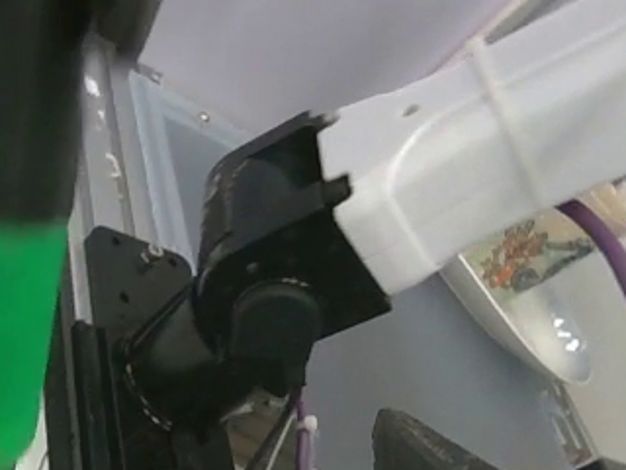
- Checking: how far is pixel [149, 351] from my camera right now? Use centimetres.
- Estimated at 34.8 cm.
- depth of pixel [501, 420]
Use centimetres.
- 65.7 cm or so.
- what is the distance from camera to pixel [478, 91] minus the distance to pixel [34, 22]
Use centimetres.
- It's 20.8 cm farther away.
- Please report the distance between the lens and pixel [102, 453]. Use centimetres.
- Pixel [102, 453] sits about 32.6 cm away.
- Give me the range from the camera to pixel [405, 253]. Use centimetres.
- About 29.3 cm from the camera.
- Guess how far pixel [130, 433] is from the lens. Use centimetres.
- Looks like 33.7 cm.
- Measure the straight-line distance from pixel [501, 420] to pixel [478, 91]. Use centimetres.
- Roughly 43.7 cm in a straight line.
